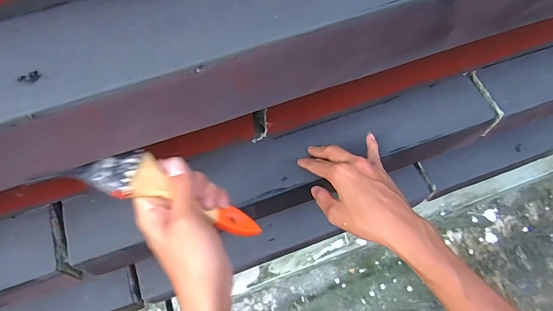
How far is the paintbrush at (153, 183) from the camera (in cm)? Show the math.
Edge pixels: (69, 172), (261, 231)
Real size across the view ≈ 17.9 cm
Size in the image = √((261 - 69)² + (231 - 172)²) = 201 px
Focal length ≈ 390 px
Depth = focal length · real size / size in the image = 390 · 17.9 / 201 = 34.7 cm
